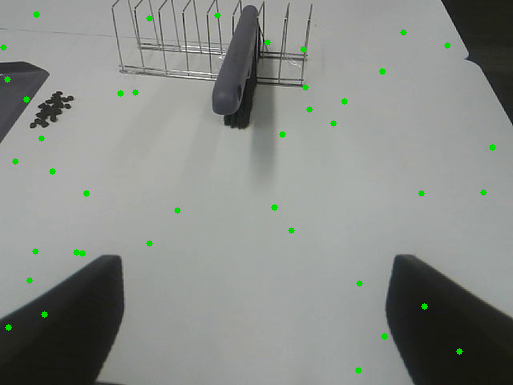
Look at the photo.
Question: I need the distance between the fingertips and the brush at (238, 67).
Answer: 0.35 m

